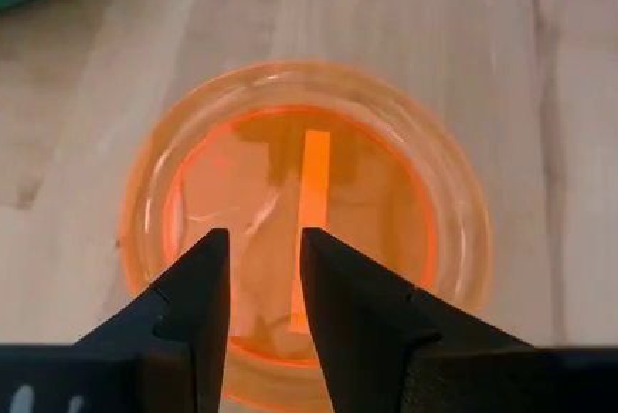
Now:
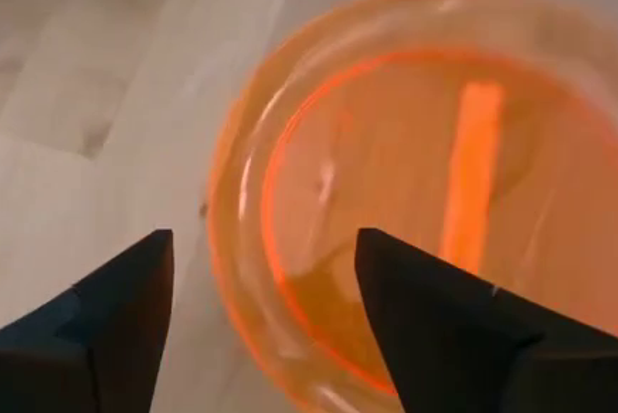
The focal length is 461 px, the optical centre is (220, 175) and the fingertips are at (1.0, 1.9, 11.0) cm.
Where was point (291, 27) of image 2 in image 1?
[178, 95]
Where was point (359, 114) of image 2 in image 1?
[231, 159]
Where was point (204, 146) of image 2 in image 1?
[116, 193]
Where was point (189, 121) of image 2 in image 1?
[103, 174]
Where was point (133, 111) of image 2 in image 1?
[59, 169]
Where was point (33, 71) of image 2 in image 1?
out of view
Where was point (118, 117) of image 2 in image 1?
[46, 175]
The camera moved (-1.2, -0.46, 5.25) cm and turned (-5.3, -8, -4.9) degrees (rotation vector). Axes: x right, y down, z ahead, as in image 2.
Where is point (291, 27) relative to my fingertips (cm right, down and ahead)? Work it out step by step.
Same point in image 1: (178, 95)
Lens distortion: small
Corrected for the turn = (178, 95) rotated by (5.3, 8, 4.9) degrees = (251, 50)
Shift in x = 251 − 291 = -40 px
Pixels from centre = 251 − 220 = 31 px
Depth = (focal length × move right − pixels from centre × move ahead) / shift = (461 × (-1.2) − 31 × 5.25) / (-40) = (-553.2 − 162.75) / (-40) = -715.95 / (-40) = 17.9 cm
Right of the camera = (x − centre x) × depth / focal length = (291 − 220) × 17.9 / 461 = 2.8 cm
Down from the camera = (y − centre y) × depth / focal length = (27 − 175) × 17.9 / 461 = -5.7 cm
From the fingertips = (right, down, depth) − fingertips = (2.8, -5.7, 17.9) − (1.0, 1.9, 11.0) = (1.8, -7.6, 6.9) cm
Between the fingers? no
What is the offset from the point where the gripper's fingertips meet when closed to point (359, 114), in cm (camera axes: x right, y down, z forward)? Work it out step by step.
Same point in image 1: (231, 159)
Lens distortion: small
Corrected for the turn = (231, 159) rotated by (5.3, 8, 4.9) degrees = (300, 119)
Shift in x = 300 − 359 = -59 px
Pixels from centre = 300 − 220 = 80 px
Depth = (focal length × move right − pixels from centre × move ahead) / shift = (461 × (-1.2) − 80 × 5.25) / (-59) = (-553.2 − 420) / (-59) = -973.2 / (-59) = 16.5 cm
Right of the camera = (x − centre x) × depth / focal length = (359 − 220) × 16.5 / 461 = 5.0 cm
Down from the camera = (y − centre y) × depth / focal length = (114 − 175) × 16.5 / 461 = -2.2 cm
From the fingertips = (right, down, depth) − fingertips = (5.0, -2.2, 16.5) − (1.0, 1.9, 11.0) = (4.0, -4.1, 5.5) cm
Between the fingers? no
